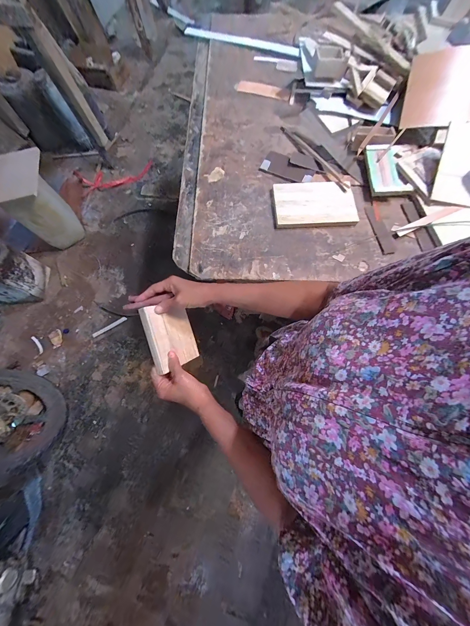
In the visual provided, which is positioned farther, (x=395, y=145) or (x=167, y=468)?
(x=167, y=468)

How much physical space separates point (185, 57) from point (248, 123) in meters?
1.944

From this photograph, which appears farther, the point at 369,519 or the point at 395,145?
the point at 395,145

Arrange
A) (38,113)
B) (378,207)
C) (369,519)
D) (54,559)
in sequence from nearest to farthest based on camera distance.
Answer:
(369,519), (378,207), (54,559), (38,113)

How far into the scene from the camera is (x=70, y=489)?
1.147 meters

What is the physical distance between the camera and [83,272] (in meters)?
1.479

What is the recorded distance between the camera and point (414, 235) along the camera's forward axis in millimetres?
660

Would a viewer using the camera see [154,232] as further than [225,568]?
Yes

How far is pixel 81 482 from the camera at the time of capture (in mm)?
1150

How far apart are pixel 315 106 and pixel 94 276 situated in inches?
56.32

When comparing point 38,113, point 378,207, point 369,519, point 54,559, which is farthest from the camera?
point 38,113

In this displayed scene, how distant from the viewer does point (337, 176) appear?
69.7 centimetres

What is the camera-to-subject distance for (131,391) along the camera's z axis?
4.180 ft

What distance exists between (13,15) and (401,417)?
1.812 m

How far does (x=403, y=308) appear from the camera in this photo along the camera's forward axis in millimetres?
209

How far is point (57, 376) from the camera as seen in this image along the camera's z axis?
1275 millimetres

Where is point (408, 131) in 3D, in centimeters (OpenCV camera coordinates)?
(53.1, -55.6, 70.6)

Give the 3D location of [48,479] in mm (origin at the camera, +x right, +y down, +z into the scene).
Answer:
(-923, 826, 1142)

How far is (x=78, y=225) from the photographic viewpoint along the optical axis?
1449mm

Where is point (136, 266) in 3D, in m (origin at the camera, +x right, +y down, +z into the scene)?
(-0.642, -0.304, 1.501)

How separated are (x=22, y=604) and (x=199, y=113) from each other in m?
1.861

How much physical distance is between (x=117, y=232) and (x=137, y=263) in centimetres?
24.9

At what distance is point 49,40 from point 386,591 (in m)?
1.916
